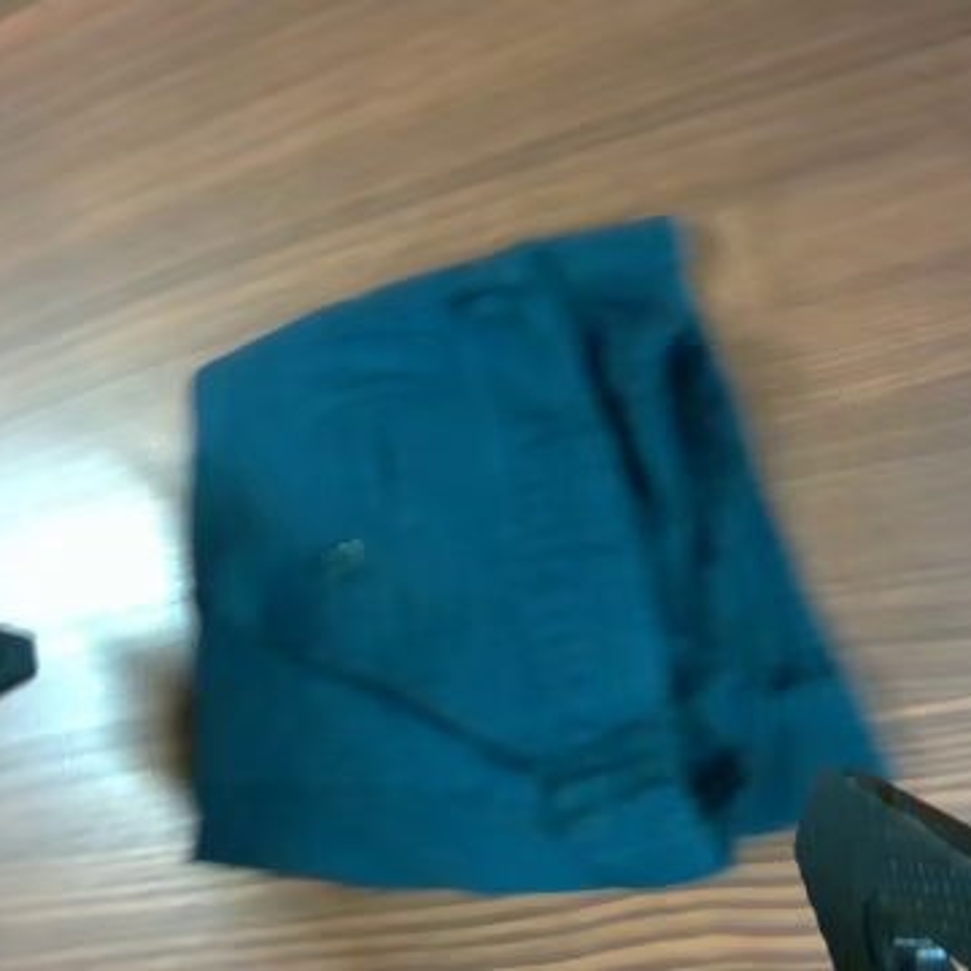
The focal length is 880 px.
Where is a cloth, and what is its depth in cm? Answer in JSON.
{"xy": [524, 699], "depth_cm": 33.0}
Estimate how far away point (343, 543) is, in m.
0.365
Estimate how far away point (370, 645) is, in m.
0.352
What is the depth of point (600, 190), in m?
0.403
